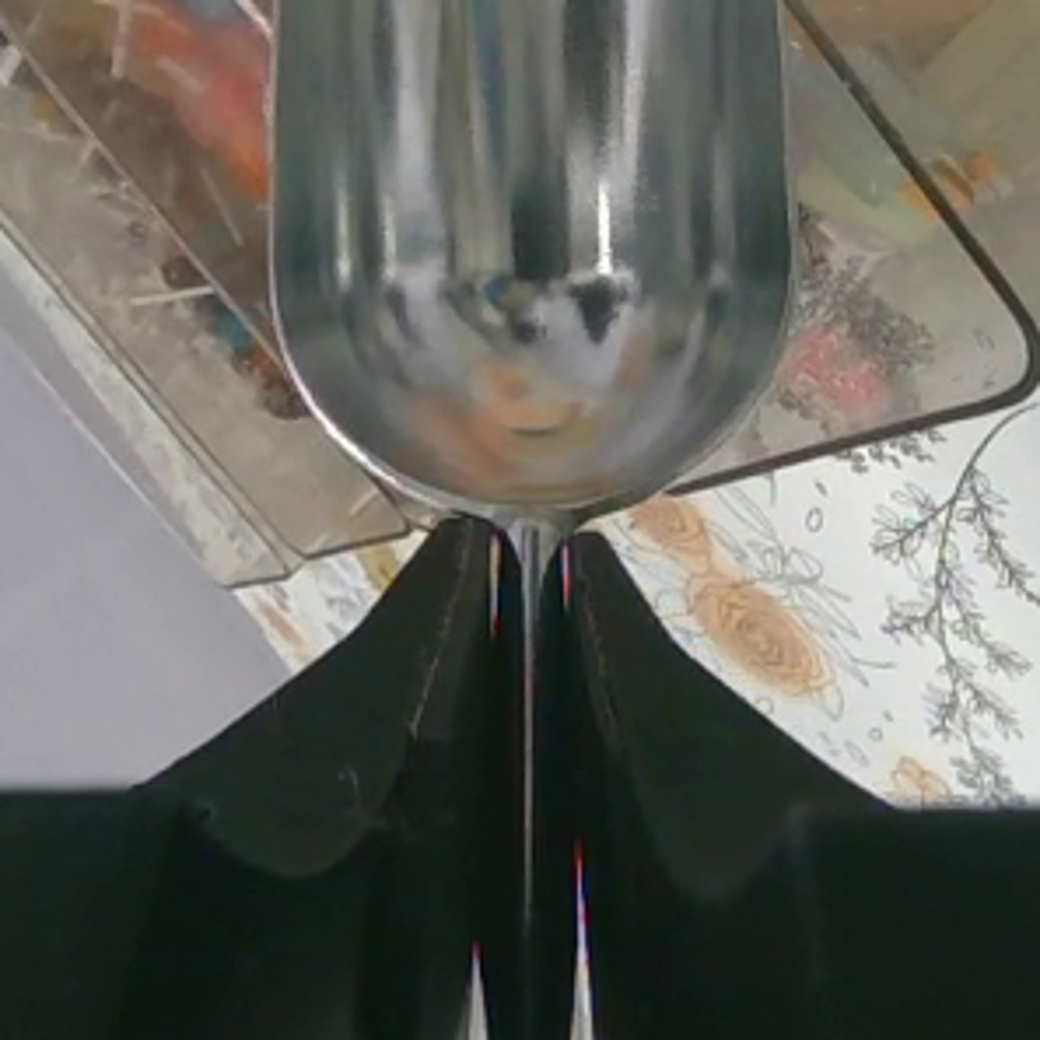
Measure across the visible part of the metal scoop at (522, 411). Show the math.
True size: about 4.6 cm
Endpoints: (316, 411), (744, 411)
Size in the image = 744 - 316 = 428 px
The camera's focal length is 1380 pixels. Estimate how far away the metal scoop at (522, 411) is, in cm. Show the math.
Distance from the camera = focal length * true size / size in the image = 1380 * 4.6 / 428 = 14.8 cm
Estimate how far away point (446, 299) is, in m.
0.144
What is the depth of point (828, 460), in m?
0.275
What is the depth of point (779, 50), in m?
0.148
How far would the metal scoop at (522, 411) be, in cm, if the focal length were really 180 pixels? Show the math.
Distance from the camera = focal length * true size / size in the image = 180 * 4.6 / 428 = 1.9 cm
